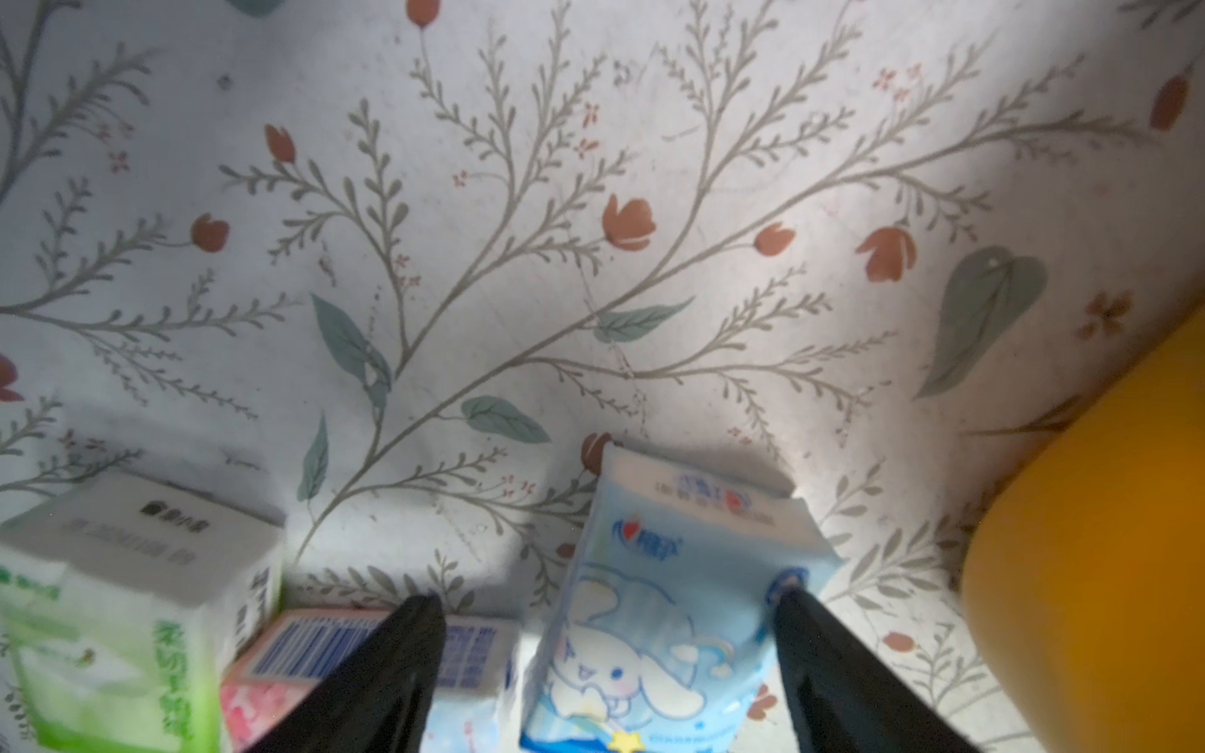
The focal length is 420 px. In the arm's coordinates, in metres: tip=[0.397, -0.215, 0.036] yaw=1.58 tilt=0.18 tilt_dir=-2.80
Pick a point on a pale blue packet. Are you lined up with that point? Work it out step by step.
Pale blue packet: pixel (654, 660)
Going straight down, the gripper lands at: (601, 615)
Offset right in the image ≈ 0.012 m
Offset up in the image ≈ -0.007 m
Image right, in the arm's axes = (cos(yaw), sin(yaw)) = (cos(1.58), sin(1.58)) = (-0.009, 1.000)
Image up, in the arm's axes = (-sin(yaw), cos(yaw)) = (-1.000, -0.009)
Move = offset right × image right + offset up × image up = 0.012 × (-0.009, 1.000) + (-0.007) × (-1.000, -0.009) = (0.007, 0.012) m
New position = tip + move = (0.397, -0.215) + (0.007, 0.012) = (0.404, -0.203) m
Length of the move = √(0.007² + 0.012²) = 0.014 m
Lined up (within 0.02 m)? 0.014 < 0.02, so yes
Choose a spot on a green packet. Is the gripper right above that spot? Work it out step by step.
Green packet: pixel (140, 573)
Going straight down, the gripper lands at: (601, 615)
Offset right in the image ≈ -0.111 m
Offset up in the image ≈ 0.006 m
Image right, in the arm's axes = (cos(yaw), sin(yaw)) = (cos(1.58), sin(1.58)) = (-0.009, 1.000)
Image up, in the arm's axes = (-sin(yaw), cos(yaw)) = (-1.000, -0.009)
Move = offset right × image right + offset up × image up = -0.111 × (-0.009, 1.000) + 0.006 × (-1.000, -0.009) = (-0.005, -0.111) m
New position = tip + move = (0.397, -0.215) + (-0.005, -0.111) = (0.392, -0.326) m
Length of the move = √((-0.005)² + (-0.111)²) = 0.111 m
Lined up (within 0.02 m)? 0.111 ≥ 0.02, so no
